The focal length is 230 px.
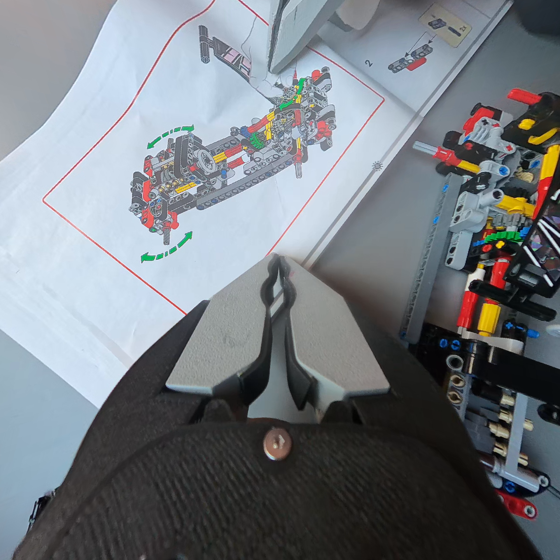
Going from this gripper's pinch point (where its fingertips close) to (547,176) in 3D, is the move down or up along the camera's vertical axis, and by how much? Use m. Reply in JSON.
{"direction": "up", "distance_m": 0.039}

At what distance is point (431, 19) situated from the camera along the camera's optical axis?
182 mm

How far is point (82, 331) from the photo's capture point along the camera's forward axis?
0.440 ft

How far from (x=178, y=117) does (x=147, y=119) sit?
1.8 centimetres

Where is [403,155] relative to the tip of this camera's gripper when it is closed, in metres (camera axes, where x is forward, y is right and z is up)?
(0.015, 0.088, 0.074)

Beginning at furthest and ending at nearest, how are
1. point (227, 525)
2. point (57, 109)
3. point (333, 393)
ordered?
point (57, 109) → point (333, 393) → point (227, 525)

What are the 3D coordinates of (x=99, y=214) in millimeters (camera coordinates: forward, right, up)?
(144, -110, 40)

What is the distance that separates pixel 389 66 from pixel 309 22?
75mm

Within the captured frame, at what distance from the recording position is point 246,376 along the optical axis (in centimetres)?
6.8

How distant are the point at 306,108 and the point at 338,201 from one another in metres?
0.070

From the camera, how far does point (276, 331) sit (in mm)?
146

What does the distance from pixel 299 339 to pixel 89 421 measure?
14.1 cm

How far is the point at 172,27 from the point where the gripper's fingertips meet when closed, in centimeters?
16.8

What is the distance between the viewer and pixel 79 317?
5.33 inches

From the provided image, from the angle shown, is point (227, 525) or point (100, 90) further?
point (100, 90)

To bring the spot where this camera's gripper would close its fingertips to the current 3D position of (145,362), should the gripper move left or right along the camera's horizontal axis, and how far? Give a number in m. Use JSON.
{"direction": "left", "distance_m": 0.041}

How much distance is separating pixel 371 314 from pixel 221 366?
0.111m

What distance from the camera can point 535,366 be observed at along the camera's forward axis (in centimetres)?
10.6

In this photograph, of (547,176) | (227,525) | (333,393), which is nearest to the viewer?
(227,525)

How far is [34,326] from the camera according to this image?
13.7 cm

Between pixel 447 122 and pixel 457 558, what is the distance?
230 millimetres

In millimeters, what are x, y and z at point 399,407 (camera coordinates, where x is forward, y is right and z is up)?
(60, 31, -33)

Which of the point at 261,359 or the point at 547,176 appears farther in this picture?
the point at 547,176

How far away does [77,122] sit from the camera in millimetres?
141

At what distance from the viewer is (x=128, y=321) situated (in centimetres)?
13.0

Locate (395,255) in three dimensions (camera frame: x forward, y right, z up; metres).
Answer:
(0.157, 0.077, 0.017)
